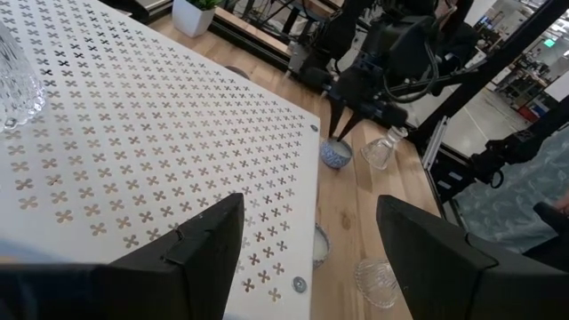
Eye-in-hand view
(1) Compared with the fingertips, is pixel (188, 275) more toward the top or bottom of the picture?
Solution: bottom
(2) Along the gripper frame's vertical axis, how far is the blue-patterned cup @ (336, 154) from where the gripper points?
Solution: down by 112 millimeters
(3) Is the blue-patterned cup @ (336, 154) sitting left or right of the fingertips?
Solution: right
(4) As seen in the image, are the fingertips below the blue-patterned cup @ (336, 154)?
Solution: yes
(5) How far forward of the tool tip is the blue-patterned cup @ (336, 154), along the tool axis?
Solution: 409 millimeters
